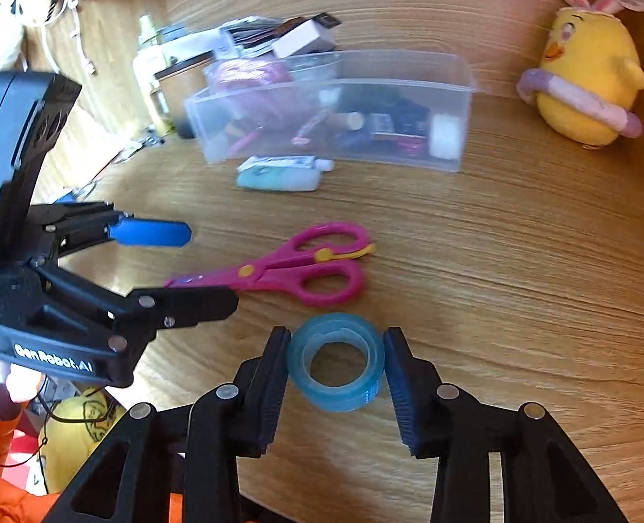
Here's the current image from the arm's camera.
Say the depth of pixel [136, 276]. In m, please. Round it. 0.19 m
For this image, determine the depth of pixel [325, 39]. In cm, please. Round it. 34 cm
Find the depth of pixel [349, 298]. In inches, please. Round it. 6 in
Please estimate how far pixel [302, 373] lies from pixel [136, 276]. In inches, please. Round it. 6 in
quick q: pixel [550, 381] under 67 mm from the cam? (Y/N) N
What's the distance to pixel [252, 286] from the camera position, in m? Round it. 0.16 m
